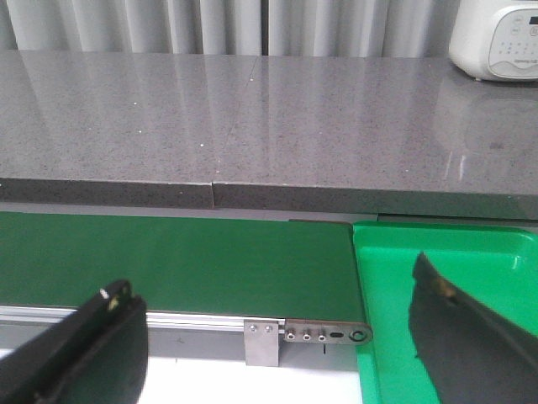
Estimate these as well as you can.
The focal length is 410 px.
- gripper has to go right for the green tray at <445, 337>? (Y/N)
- Y
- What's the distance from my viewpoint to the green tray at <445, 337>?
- 9.5 centimeters
